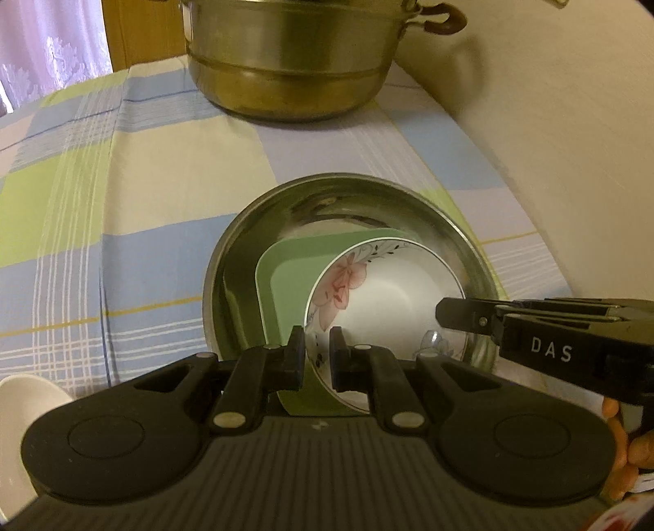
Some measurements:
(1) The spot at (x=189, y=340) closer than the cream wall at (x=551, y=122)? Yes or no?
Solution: Yes
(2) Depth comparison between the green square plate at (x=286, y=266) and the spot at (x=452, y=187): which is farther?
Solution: The spot at (x=452, y=187)
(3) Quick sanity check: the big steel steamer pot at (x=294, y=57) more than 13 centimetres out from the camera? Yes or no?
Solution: Yes
